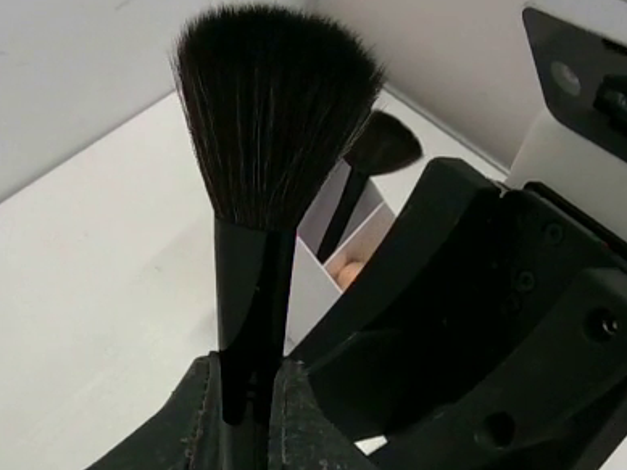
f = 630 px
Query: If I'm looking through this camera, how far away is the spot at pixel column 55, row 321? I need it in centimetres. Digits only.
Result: 49.9
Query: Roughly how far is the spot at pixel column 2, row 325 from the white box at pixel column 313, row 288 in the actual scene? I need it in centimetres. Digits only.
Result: 24.8
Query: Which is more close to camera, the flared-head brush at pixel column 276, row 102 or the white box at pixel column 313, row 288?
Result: flared-head brush
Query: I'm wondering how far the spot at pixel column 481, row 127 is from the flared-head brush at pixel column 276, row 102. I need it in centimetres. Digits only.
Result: 74.2
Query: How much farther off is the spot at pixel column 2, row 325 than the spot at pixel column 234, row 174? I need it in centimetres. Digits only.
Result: 36.4
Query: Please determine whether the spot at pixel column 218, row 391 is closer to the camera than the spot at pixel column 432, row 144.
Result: yep
